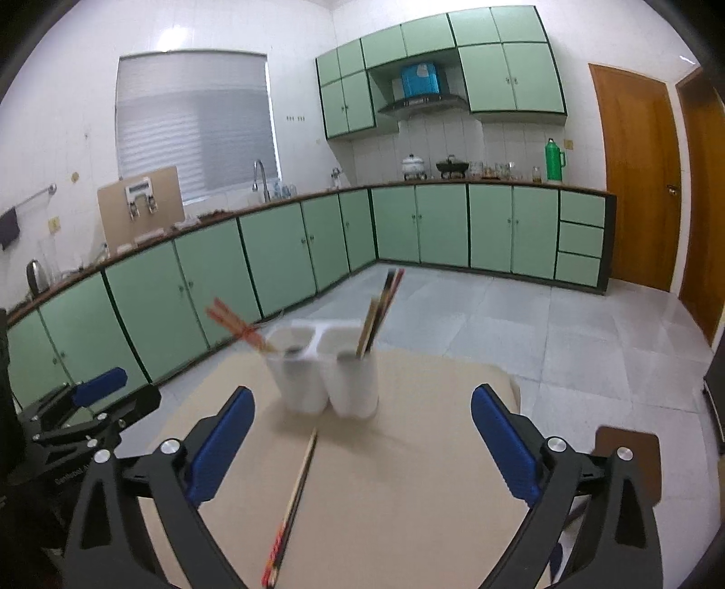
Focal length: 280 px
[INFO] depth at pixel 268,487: 27.2 cm
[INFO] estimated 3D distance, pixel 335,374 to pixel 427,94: 238.2 cm
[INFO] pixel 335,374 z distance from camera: 32.4 cm
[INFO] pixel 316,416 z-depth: 37.8 cm
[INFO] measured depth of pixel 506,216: 179.8 cm
